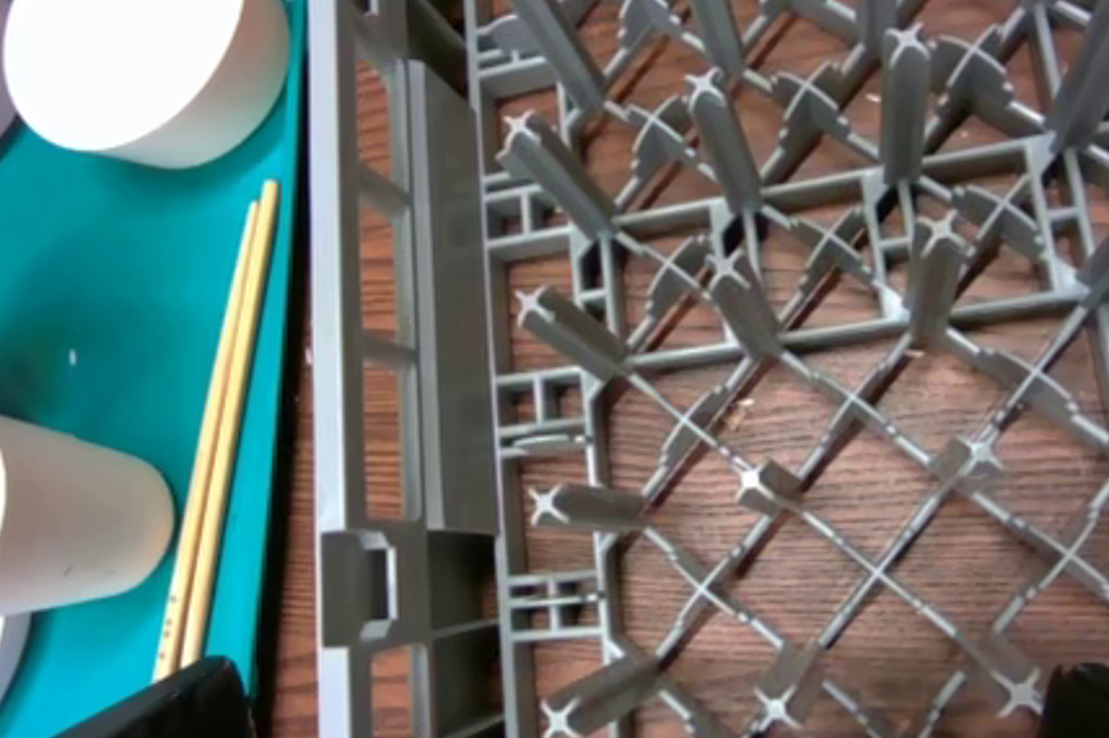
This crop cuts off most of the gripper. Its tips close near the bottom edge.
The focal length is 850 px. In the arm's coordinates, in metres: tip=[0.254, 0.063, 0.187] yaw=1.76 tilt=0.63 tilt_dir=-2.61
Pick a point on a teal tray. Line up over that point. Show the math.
Teal tray: pixel (47, 257)
Going straight down, the gripper lands at: (786, 597)
Offset right in the image ≈ -0.338 m
Offset up in the image ≈ 0.144 m
Image right, in the arm's axes = (cos(yaw), sin(yaw)) = (cos(1.76), sin(1.76)) = (-0.188, 0.982)
Image up, in the arm's axes = (-sin(yaw), cos(yaw)) = (-0.982, -0.188)
Move = offset right × image right + offset up × image up = -0.338 × (-0.188, 0.982) + 0.144 × (-0.982, -0.188) = (-0.078, -0.359) m
Target = tip + move = (0.254, 0.063) + (-0.078, -0.359) = (0.176, -0.296) m
Distance to move = √((-0.078)² + (-0.359)²) = 0.367 m
Lined up before moving (within 0.02 m)? 0.367 ≥ 0.02, so no
